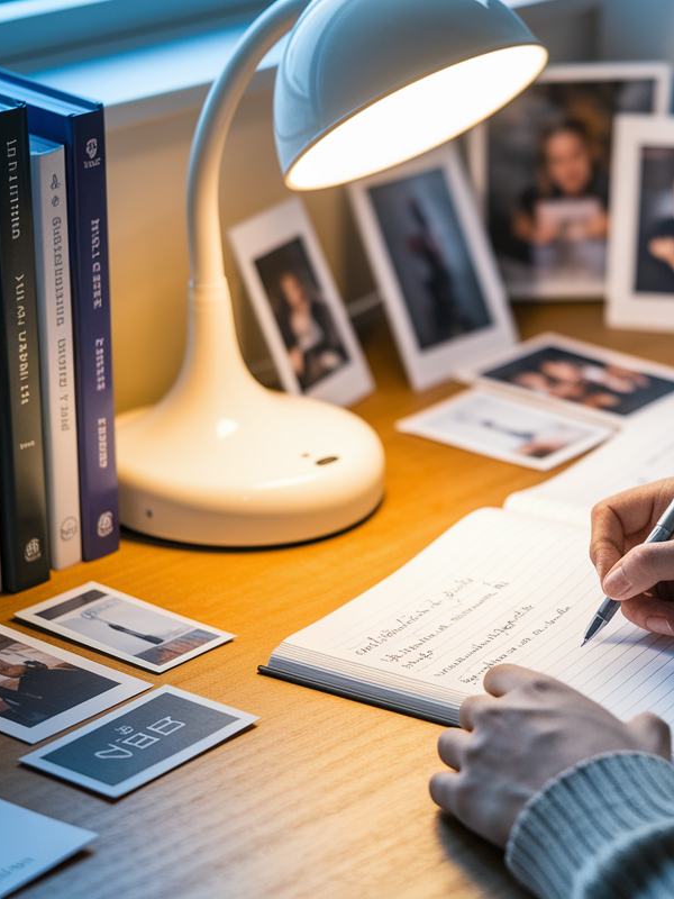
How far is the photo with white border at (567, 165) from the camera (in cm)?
161.2
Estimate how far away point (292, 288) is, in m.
1.326
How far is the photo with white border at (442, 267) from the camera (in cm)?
145.3
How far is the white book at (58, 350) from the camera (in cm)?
100.4
